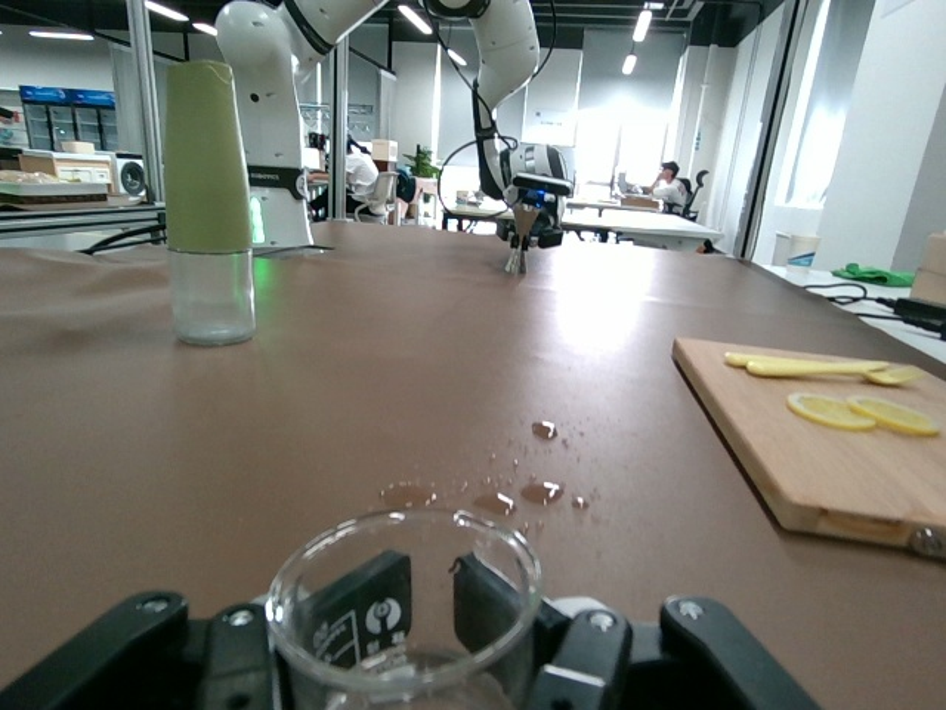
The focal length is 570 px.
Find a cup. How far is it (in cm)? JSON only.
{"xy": [405, 607], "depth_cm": 13.6}
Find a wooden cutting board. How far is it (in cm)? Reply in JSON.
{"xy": [872, 487], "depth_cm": 31.5}
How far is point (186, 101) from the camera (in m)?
0.462
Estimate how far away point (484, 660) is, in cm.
10.0
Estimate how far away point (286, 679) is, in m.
0.095
